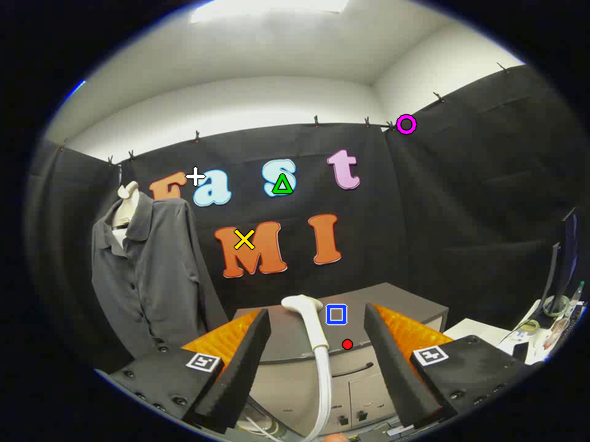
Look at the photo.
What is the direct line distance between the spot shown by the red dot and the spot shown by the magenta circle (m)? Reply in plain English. roughly 1.486m
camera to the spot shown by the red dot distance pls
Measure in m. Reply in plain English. Maybe 0.346m.
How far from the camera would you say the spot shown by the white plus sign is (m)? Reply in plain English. I'd say 1.150m.
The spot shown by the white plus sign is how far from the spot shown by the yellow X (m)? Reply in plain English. About 0.562m apart.
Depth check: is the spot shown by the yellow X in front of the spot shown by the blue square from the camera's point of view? no
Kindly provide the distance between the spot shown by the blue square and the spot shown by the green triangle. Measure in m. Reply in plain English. It comes to 0.925m.
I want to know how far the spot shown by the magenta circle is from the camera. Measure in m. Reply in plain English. The camera is 1.104m from the spot shown by the magenta circle.
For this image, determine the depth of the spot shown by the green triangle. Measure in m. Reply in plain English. It's about 1.207m away.
